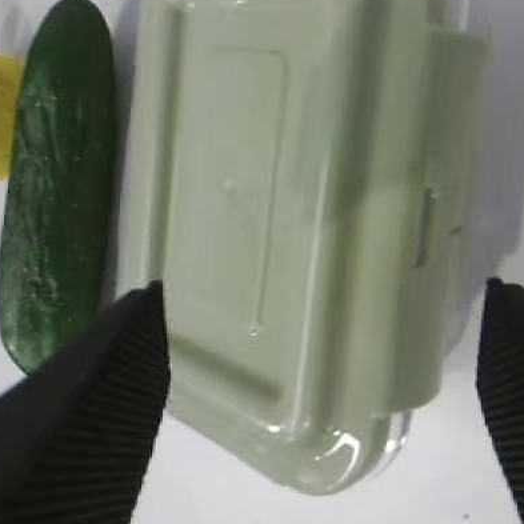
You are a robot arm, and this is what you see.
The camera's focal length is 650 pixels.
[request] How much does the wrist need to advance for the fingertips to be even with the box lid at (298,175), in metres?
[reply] 0.042
